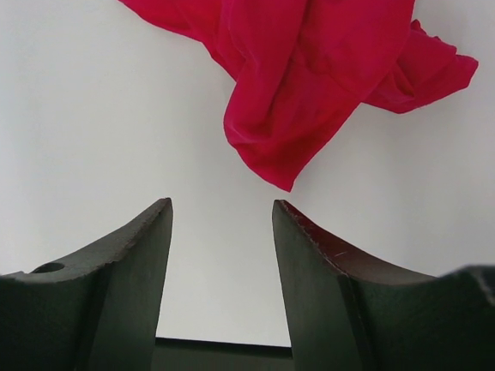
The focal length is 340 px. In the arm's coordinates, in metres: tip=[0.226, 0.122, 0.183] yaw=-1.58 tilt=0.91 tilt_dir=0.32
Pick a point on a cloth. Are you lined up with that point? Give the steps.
Cloth: pixel (316, 38)
Going straight down, the gripper lands at: (287, 181)
Offset right in the picture ≈ 0.032 m
Offset up in the picture ≈ 0.090 m
Picture right, in the arm's axes = (cos(yaw), sin(yaw)) = (cos(-1.58), sin(-1.58)) = (-0.009, -1.000)
Picture up, in the arm's axes = (-sin(yaw), cos(yaw)) = (1.000, -0.009)
Move = offset right × picture right + offset up × picture up = 0.032 × (-0.009, -1.000) + 0.090 × (1.000, -0.009) = (0.090, -0.033) m
Target = tip + move = (0.226, 0.122) + (0.090, -0.033) = (0.316, 0.089) m
Distance to move = √(0.090² + (-0.033)²) = 0.096 m
Lined up (within 0.02 m)? 0.096 ≥ 0.02, so no
